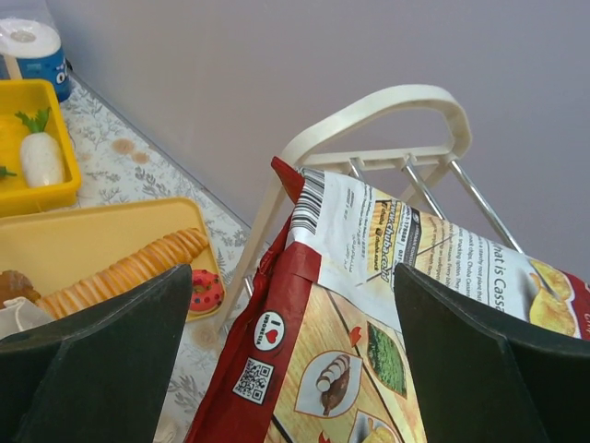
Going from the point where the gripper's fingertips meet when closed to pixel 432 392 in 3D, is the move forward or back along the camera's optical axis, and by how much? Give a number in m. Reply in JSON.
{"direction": "back", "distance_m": 0.043}

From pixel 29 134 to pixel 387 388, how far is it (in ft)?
2.321

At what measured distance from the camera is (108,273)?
49.6 centimetres

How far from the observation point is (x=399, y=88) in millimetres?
239

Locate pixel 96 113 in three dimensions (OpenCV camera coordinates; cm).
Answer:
(-38.4, -21.7, 69.3)

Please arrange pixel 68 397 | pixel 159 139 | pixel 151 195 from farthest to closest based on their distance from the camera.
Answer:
pixel 159 139
pixel 151 195
pixel 68 397

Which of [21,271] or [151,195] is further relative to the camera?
[151,195]

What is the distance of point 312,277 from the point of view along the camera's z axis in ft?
0.543

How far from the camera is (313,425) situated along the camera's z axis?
5.76 inches

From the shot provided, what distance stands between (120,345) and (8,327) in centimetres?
23.1

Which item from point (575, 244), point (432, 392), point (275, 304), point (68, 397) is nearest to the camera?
point (68, 397)

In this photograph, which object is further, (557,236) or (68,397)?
(557,236)

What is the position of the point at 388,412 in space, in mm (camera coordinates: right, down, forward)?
(42, 83, 161)

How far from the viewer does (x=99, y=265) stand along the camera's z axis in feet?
1.740

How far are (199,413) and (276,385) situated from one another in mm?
35

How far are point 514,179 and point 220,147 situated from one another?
429 mm

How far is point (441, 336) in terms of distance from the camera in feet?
0.330

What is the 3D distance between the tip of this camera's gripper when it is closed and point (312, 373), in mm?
44

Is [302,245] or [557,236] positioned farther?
[557,236]

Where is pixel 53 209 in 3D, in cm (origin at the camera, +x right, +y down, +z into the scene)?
(-37.7, -2.4, 55.7)

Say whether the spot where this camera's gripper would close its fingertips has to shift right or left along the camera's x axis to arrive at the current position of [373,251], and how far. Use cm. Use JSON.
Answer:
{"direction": "right", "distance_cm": 4.4}

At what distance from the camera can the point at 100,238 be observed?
0.553 m

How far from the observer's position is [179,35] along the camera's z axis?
0.524m

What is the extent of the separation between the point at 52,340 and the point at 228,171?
57.1 centimetres

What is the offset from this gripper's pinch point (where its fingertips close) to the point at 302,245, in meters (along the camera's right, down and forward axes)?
(0.005, -0.010, 0.022)

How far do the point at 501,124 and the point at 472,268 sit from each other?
0.196 m

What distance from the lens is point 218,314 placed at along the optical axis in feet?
1.686
